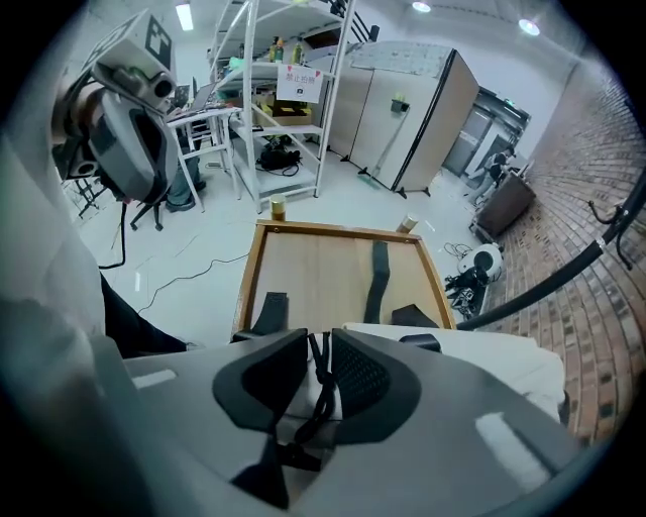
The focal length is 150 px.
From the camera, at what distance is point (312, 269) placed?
8.05 inches

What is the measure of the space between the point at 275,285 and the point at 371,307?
0.411 ft

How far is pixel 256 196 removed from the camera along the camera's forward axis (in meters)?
1.057

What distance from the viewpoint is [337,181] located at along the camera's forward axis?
5.567ft

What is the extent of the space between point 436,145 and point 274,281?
235.6 cm

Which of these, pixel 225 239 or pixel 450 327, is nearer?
pixel 450 327

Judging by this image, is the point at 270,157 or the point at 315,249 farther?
the point at 270,157

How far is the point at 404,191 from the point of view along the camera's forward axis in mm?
1822

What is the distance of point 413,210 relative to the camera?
5.459 feet

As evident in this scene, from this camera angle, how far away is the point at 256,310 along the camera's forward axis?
0.157m

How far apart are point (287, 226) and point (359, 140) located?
228.0 centimetres

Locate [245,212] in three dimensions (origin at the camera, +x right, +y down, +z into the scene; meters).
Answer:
(-0.618, -0.344, 1.141)

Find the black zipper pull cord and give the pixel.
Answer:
[320,379]

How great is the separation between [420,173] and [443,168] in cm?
323.5

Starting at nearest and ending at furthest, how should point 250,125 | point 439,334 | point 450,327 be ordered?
point 439,334
point 450,327
point 250,125

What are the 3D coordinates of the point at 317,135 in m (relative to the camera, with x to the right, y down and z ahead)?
(-0.082, -2.201, 2.397)

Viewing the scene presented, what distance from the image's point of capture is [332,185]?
5.323 feet

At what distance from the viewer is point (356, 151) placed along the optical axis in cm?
192.6
